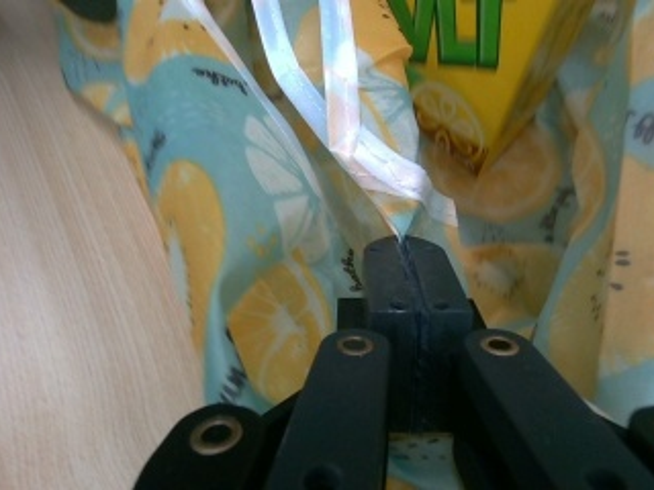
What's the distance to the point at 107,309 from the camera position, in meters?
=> 0.168m or so.
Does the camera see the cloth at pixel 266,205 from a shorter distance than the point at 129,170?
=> yes
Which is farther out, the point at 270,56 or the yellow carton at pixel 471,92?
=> The yellow carton at pixel 471,92 lies farther out.
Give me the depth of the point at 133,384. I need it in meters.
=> Close to 0.156m.
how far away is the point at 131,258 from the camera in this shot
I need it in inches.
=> 6.9in or so.
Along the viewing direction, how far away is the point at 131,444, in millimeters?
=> About 149mm from the camera.
